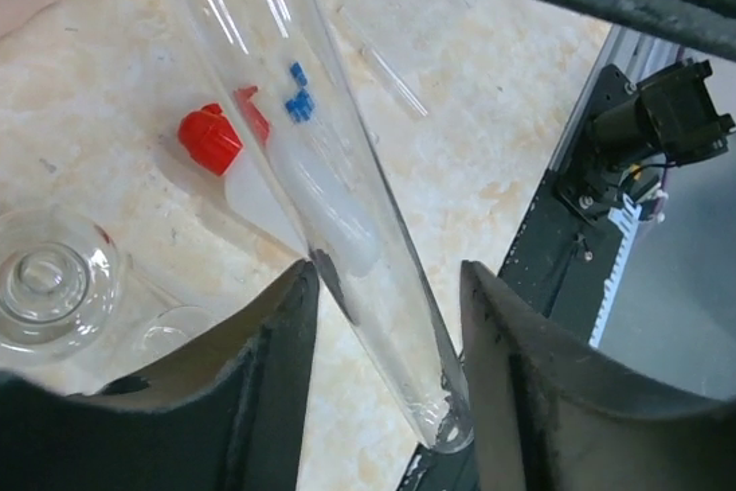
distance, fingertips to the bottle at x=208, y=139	23.8 cm
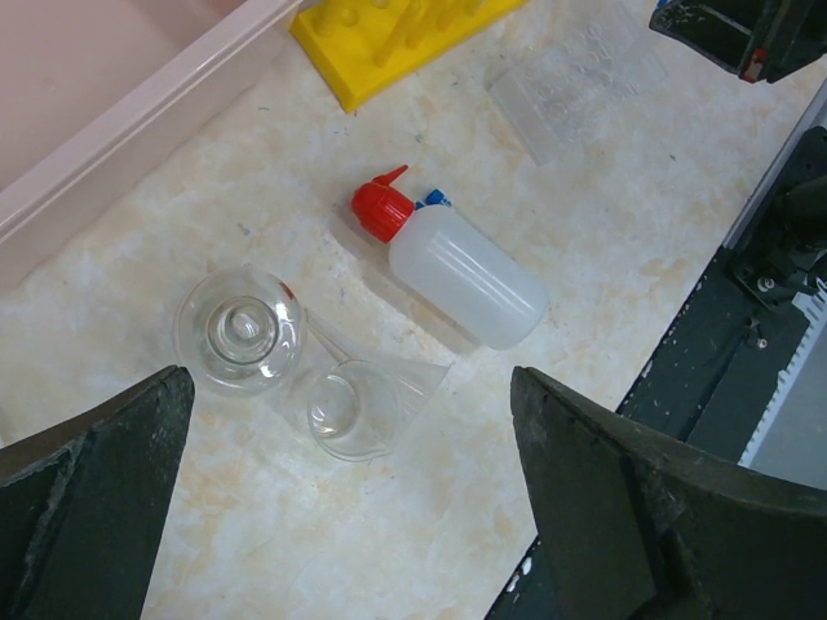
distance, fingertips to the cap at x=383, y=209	23.8 cm
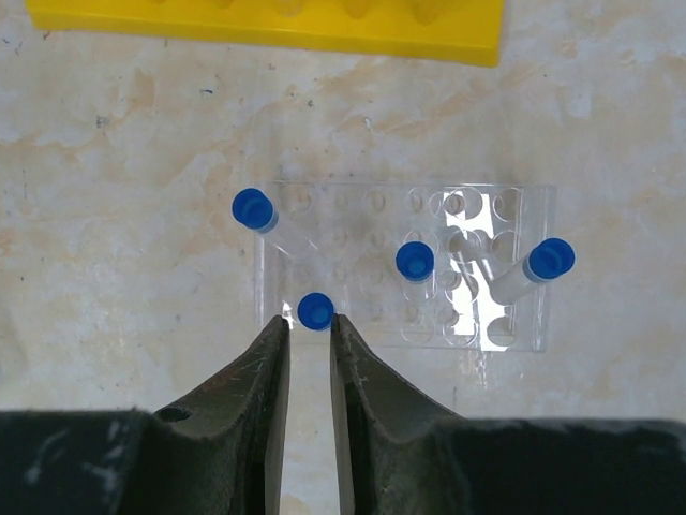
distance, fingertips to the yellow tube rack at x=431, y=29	15.5 cm
